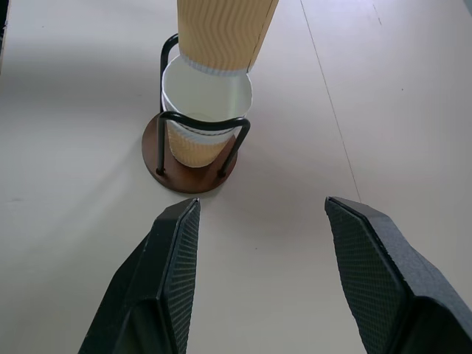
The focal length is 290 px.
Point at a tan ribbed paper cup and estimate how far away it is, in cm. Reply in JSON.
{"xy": [222, 32], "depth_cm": 15.9}
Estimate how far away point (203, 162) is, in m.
0.291
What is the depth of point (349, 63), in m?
0.446
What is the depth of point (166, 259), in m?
0.066
